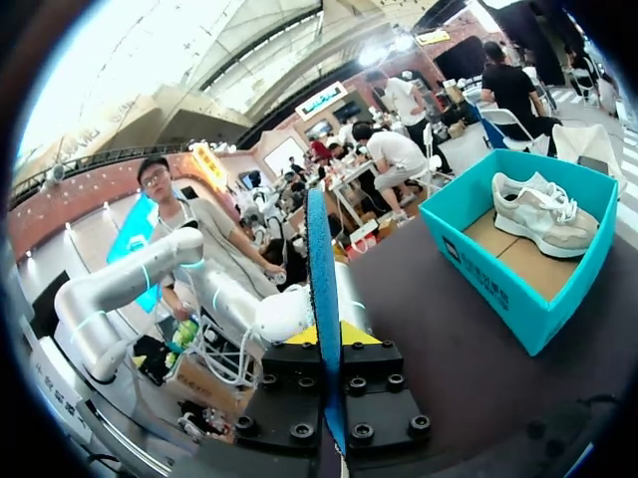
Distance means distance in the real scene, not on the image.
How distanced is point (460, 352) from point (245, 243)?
108.6 centimetres

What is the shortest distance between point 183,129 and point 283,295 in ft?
19.931

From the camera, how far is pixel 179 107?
311.6cm

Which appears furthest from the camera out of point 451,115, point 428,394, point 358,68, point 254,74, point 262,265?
point 358,68

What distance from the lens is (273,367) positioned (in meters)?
0.073

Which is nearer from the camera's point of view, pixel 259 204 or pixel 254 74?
pixel 259 204

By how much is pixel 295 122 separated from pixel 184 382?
7196 millimetres

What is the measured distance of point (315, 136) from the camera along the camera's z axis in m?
6.185

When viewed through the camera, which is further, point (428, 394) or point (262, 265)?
point (262, 265)

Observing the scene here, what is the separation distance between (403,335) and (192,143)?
6.596 m

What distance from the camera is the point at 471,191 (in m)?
0.430

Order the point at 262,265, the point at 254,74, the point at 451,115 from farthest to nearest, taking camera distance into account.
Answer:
1. the point at 254,74
2. the point at 451,115
3. the point at 262,265

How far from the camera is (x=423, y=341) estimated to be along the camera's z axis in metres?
0.342

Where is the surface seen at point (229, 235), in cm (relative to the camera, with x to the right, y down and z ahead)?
(-55.3, -5.1, 102.1)

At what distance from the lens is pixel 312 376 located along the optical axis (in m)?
0.072

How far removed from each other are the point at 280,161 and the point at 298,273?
19.186 ft

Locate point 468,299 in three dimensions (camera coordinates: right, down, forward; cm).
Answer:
(26.1, 10.5, 33.8)

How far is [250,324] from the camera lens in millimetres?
418

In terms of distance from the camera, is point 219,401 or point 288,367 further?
point 219,401

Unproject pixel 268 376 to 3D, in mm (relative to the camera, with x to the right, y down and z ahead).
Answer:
(-26, 53, 69)

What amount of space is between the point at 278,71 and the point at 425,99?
421.7 cm

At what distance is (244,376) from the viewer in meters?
1.665

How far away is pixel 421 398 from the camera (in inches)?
9.92
